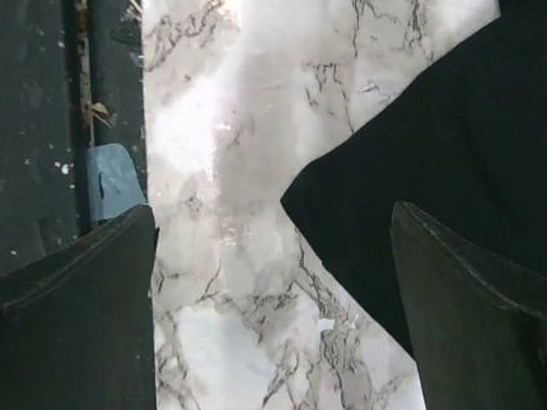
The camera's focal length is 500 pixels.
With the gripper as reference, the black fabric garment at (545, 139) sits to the right.
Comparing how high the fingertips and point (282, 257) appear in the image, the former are higher.
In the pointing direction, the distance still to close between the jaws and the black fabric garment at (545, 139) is 2.8 cm.
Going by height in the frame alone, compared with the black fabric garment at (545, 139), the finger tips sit lower.
